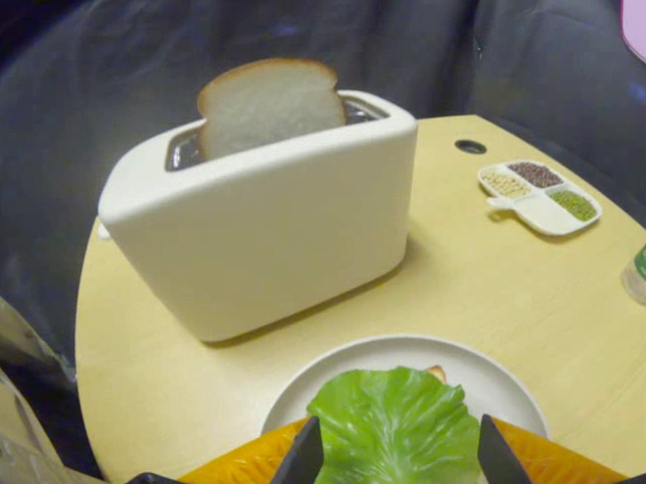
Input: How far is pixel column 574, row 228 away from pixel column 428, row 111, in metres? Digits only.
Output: 0.564
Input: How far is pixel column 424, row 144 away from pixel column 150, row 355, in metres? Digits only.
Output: 0.520
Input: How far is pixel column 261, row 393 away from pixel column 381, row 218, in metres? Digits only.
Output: 0.179
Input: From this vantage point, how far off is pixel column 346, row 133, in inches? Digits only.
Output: 7.3
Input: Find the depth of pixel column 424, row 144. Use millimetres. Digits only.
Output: 522
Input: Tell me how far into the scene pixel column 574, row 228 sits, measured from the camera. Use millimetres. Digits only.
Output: 311
